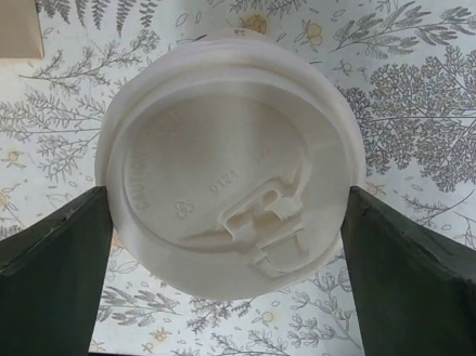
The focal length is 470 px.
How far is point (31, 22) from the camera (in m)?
0.365
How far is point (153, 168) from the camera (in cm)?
13.9
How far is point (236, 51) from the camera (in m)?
0.130
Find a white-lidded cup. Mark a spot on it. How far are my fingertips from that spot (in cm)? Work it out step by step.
Where the fingertips would meet: at (226, 191), depth: about 14.9 cm
White-lidded cup: at (231, 167), depth: about 14.0 cm
Ahead = object depth - fingertip depth = 14.0 - 14.9 = -0.9 cm
Right of the fingertips: about 0.2 cm
Down from the fingertips: about -0.8 cm
Distance = sqrt(ahead^2 + right^2 + down^2) = sqrt((-0.9)^2 + 0.2^2 + (-0.8)^2) = 1.2 cm
